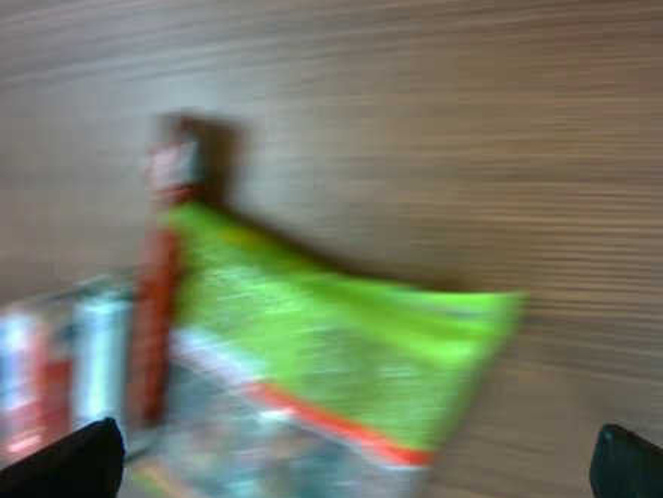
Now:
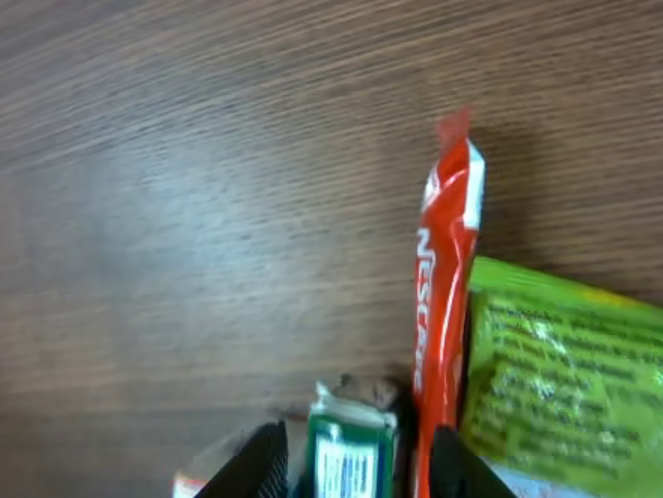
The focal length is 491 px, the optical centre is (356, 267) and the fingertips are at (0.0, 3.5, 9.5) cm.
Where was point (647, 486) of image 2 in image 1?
[253, 335]
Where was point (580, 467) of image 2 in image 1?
[228, 323]
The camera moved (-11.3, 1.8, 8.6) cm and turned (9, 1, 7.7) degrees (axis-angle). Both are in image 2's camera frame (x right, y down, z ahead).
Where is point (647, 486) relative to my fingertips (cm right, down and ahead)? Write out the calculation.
Match in image 1: (253, 335)
Lens distortion: small
Without the rotation = (253, 335) rotated by (-9, -1, -7.7) degrees = (256, 431)
Shift in x = 256 - 647 = -391 px
Pixels from centre = 256 - 356 = -100 px
Depth = (focal length * move right - pixels from centre * move ahead) / shift = (491 * (-11.3) - (-100) * 8.6) / (-391) = (-5548.3 - (-860)) / (-391) = -4688.3 / (-391) = 12.0 cm
Right of the camera = (x - centre x) * depth / focal length = (647 - 356) * 12.0 / 491 = 7.1 cm
Down from the camera = (y - centre y) * depth / focal length = (486 - 267) * 12.0 / 491 = 5.4 cm
From the fingertips = (right, down, depth) - fingertips = (7.1, 5.4, 12.0) - (0.0, 3.5, 9.5) = (7.1, 1.9, 2.5) cm
Would closing now pinch that exact spot? no
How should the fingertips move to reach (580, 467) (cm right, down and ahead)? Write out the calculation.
Match in image 1: (228, 323)
Lens distortion: small
Without the rotation = (228, 323) rotated by (-9, -1, -7.7) degrees = (229, 422)
Shift in x = 229 - 580 = -351 px
Pixels from centre = 229 - 356 = -127 px
Depth = (focal length * move right - pixels from centre * move ahead) / shift = (491 * (-11.3) - (-127) * 8.6) / (-351) = (-5548.3 - (-1092.2)) / (-351) = -4456.1 / (-351) = 12.7 cm
Right of the camera = (x - centre x) * depth / focal length = (580 - 356) * 12.7 / 491 = 5.8 cm
Down from the camera = (y - centre y) * depth / focal length = (467 - 267) * 12.7 / 491 = 5.2 cm
From the fingertips = (right, down, depth) - fingertips = (5.8, 5.2, 12.7) - (0.0, 3.5, 9.5) = (5.8, 1.7, 3.2) cm
Would closing now pinch that exact spot? no
